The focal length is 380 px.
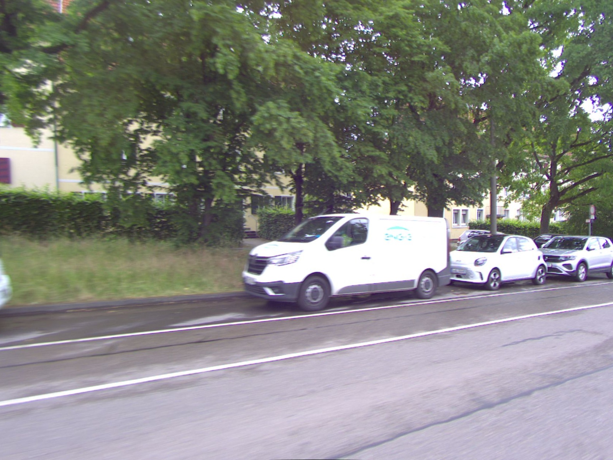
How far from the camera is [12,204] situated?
1521 cm

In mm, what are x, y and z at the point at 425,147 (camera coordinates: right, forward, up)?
(3714, 11628, 2476)

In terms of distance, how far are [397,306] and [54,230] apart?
1147cm

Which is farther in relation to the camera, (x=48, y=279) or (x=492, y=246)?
(x=492, y=246)

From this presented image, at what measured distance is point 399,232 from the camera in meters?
8.47

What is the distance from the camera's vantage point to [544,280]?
39.4 feet

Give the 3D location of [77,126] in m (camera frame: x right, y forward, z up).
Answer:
(-4.93, 8.35, 2.15)

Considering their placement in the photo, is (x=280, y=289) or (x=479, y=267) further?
(x=479, y=267)

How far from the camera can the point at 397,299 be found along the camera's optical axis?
8.42 m

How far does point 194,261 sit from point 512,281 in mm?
9618

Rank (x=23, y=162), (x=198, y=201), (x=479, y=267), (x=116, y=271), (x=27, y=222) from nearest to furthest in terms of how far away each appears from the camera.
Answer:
(x=116, y=271), (x=479, y=267), (x=198, y=201), (x=27, y=222), (x=23, y=162)

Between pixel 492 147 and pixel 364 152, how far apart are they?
4666 mm

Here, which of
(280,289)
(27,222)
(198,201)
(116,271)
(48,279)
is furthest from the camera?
(27,222)

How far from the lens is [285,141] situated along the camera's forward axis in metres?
8.63

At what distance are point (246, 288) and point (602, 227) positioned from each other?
2992 cm

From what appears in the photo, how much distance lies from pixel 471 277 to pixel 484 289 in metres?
0.57

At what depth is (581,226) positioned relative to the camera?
28637 millimetres

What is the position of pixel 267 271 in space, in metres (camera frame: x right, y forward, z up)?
(-0.72, 7.18, -0.76)

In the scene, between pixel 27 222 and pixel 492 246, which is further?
pixel 27 222

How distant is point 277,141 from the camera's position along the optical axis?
8.52m

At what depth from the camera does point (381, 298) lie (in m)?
8.52

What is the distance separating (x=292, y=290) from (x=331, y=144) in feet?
13.5

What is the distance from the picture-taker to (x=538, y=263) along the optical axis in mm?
11743
